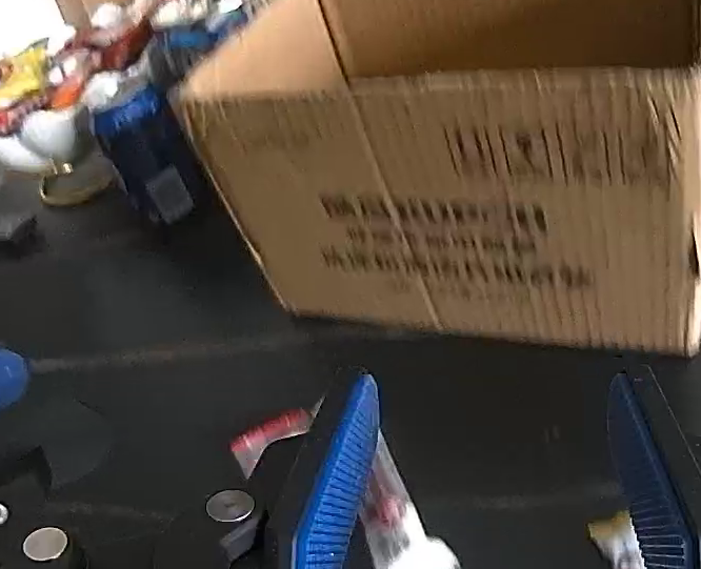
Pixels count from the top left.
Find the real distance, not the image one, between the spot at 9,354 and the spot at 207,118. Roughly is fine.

around 15 centimetres

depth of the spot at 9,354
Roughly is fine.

around 18 centimetres

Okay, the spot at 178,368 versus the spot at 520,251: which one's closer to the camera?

the spot at 520,251

